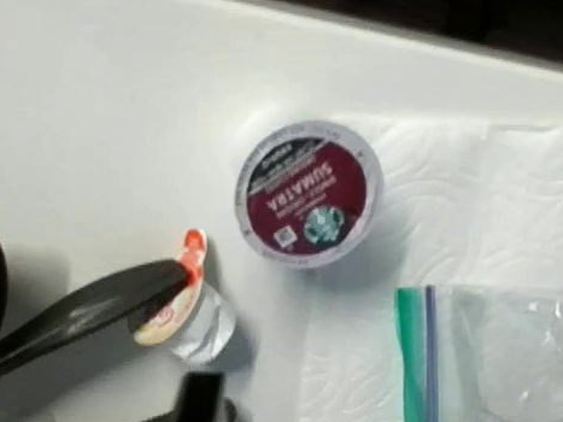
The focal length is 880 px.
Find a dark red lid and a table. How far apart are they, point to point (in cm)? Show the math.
Dark red lid: at (309, 194), depth ≈ 29.4 cm
Table: at (58, 80), depth ≈ 29.4 cm
Gap in the image plane ≈ 9.2 cm
Depth gap = 29.4 - 29.4 = 0.0 cm
Distance = √(gap in the image plane² + depth gap²) = √(9.2² + 0.0²) = 9.2 cm
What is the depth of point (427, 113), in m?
0.328
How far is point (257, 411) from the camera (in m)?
0.373
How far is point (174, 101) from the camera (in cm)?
30.5
